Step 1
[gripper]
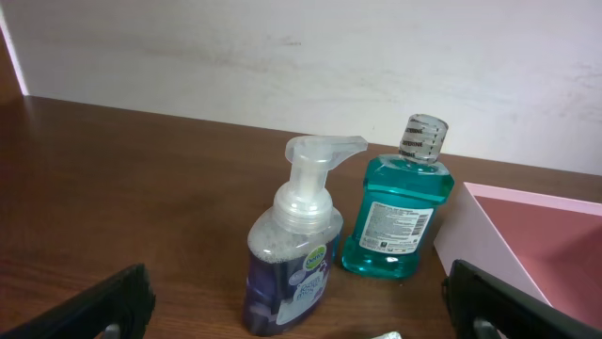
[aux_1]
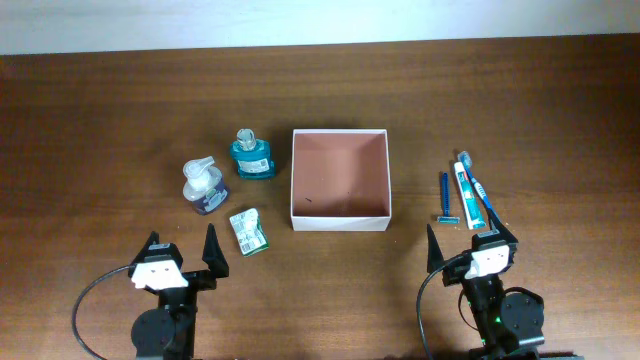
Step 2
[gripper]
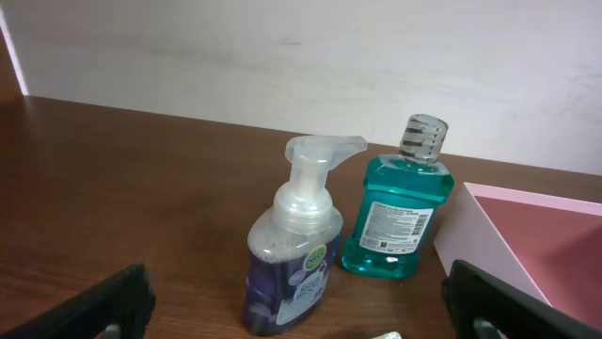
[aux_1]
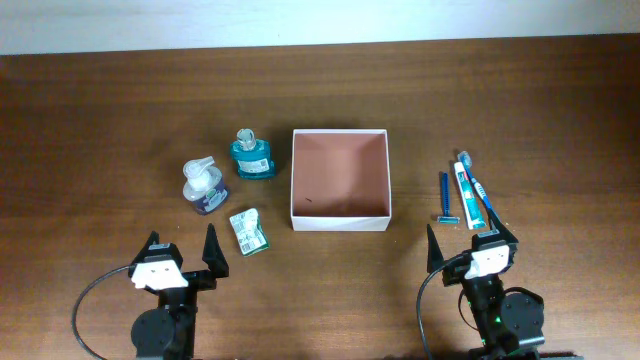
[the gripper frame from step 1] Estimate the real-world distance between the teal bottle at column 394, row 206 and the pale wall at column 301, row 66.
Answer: about 37.4 centimeters
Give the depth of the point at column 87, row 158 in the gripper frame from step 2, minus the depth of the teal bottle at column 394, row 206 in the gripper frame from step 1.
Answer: 17.7 centimeters
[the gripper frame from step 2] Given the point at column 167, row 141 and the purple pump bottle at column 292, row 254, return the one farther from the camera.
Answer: the point at column 167, row 141
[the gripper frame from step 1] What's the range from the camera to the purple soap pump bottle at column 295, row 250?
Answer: about 20.6 centimeters
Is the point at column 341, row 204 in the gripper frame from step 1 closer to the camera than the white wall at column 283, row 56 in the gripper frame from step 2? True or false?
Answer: true
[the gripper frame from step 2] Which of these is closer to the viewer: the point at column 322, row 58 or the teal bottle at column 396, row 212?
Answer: the teal bottle at column 396, row 212
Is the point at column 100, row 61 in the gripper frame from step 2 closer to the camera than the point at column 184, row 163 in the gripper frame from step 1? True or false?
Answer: false
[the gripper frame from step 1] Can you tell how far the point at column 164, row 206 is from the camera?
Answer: about 37.6 centimeters
